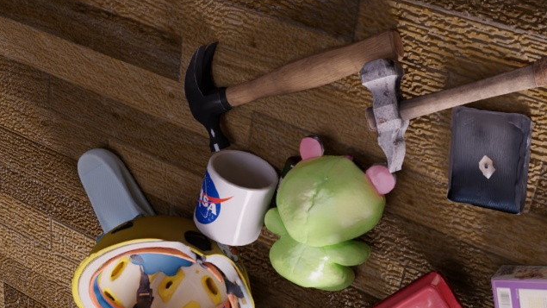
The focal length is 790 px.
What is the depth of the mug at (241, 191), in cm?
104.3
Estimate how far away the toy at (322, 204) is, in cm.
97.4
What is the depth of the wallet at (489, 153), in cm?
86.7
